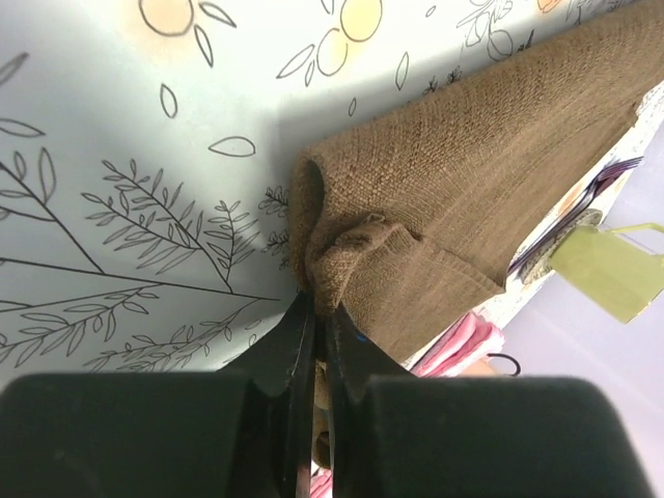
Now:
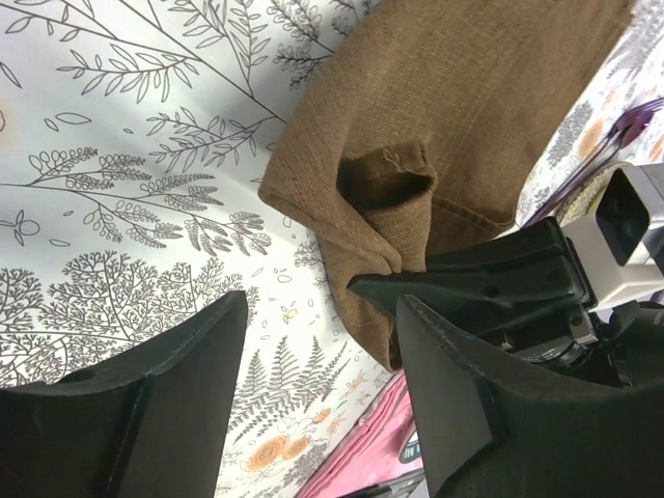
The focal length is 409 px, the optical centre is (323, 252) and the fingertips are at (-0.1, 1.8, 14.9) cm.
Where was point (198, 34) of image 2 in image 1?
[159, 260]
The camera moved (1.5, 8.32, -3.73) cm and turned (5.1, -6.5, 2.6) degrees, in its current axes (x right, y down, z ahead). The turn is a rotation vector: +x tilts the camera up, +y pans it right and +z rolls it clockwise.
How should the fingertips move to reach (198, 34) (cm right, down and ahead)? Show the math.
In image 1: (159, 260)
Lens distortion: small
Without the rotation = (159, 260) rotated by (-5.1, 6.5, -2.6) degrees = (211, 302)
Parallax in y = 302 − 34 = 268 px
Pixels from centre = 302 − 252 = 50 px
Depth = (focal length × move down − pixels from centre × move ahead) ÷ parallax = (409 × 8.32 − 50 × (-3.73)) ÷ 268 = (3402.88 − (-186.5)) ÷ 268 = 3589.38 ÷ 268 = 13.4 cm
Right of the camera = (x − centre x) × depth ÷ focal length = (198 − 323) × 13.4 ÷ 409 = -4.1 cm
Down from the camera = (y − centre y) × depth ÷ focal length = (34 − 252) × 13.4 ÷ 409 = -7.1 cm
Offset = (right, down, depth) − fingertips = (-4.1, -7.1, 13.4) − (-0.1, 1.8, 14.9) = (-4.0, -8.9, -1.5) cm
Between the fingers? no
